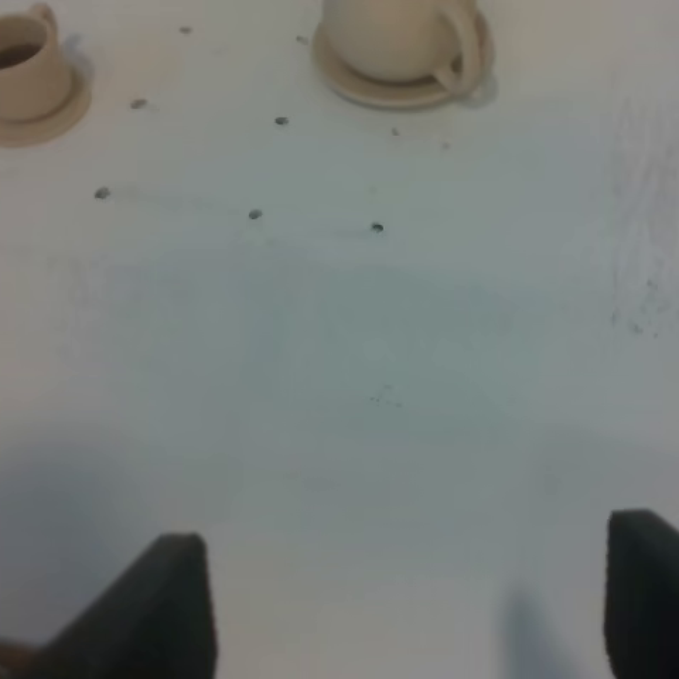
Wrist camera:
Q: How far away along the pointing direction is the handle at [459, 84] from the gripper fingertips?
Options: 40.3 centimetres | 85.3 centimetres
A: 40.3 centimetres
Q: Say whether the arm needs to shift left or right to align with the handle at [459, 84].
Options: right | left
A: right
